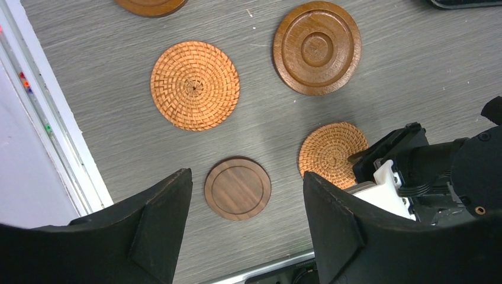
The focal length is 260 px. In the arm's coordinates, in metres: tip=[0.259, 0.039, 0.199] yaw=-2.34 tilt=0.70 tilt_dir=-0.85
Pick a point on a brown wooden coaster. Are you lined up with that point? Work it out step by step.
Brown wooden coaster: pixel (237, 186)
Going straight down, the gripper lands at: (239, 132)
Error right in the picture ≈ -0.003 m
Error up in the picture ≈ -0.074 m
Picture right, in the arm's axes = (cos(yaw), sin(yaw)) = (cos(-2.34), sin(-2.34)) = (-0.696, -0.718)
Picture up, in the arm's axes = (-sin(yaw), cos(yaw)) = (0.718, -0.696)
Move = error right * picture right + error up * picture up = -0.003 * (-0.696, -0.718) + (-0.074) * (0.718, -0.696) = (-0.051, 0.054) m
Goal = tip + move = (0.259, 0.039) + (-0.051, 0.054) = (0.208, 0.093) m
Length of the move = sqrt((-0.051)^2 + 0.054^2) = 0.074 m
Lined up (within 0.02 m)? 0.074 >= 0.02, so no
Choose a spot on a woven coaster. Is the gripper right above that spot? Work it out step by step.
Woven coaster: pixel (337, 140)
Going straight down, the gripper lands at: (239, 132)
Error right in the picture ≈ 0.130 m
Error up in the picture ≈ -0.012 m
Picture right, in the arm's axes = (cos(yaw), sin(yaw)) = (cos(-2.34), sin(-2.34)) = (-0.696, -0.718)
Picture up, in the arm's axes = (-sin(yaw), cos(yaw)) = (0.718, -0.696)
Move = error right * picture right + error up * picture up = 0.130 * (-0.696, -0.718) + (-0.012) * (0.718, -0.696) = (-0.099, -0.085) m
Goal = tip + move = (0.259, 0.039) + (-0.099, -0.085) = (0.160, -0.046) m
Length of the move = sqrt((-0.099)^2 + (-0.085)^2) = 0.130 m
Lined up (within 0.02 m)? 0.130 >= 0.02, so no
